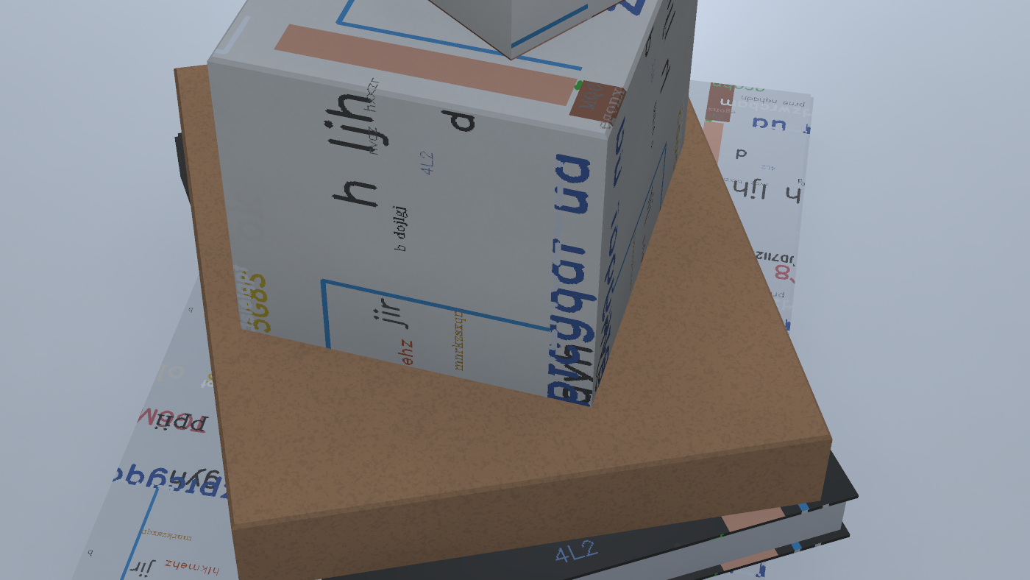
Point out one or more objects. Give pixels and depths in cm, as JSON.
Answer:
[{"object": "box", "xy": [447, 182], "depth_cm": 38.3}]

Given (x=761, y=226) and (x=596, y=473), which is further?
(x=761, y=226)

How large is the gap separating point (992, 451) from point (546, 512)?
0.13m

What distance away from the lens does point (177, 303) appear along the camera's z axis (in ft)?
1.68

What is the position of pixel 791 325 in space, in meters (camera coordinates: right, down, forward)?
(0.073, 0.009, 0.510)

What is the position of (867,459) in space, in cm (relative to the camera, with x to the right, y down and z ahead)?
(8.8, 4.2, 47.7)

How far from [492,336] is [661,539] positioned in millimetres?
59

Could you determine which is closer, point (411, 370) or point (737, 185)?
point (411, 370)

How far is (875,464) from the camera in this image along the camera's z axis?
477 mm

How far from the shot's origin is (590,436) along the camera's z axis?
413 mm

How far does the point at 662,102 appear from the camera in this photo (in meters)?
0.43

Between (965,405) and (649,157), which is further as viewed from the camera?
(965,405)

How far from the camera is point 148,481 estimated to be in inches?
17.76

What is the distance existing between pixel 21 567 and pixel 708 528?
162 millimetres

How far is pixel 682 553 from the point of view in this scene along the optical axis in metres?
0.43

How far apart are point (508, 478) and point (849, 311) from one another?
147 millimetres

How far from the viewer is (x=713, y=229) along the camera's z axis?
45.9cm

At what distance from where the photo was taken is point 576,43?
0.38 m
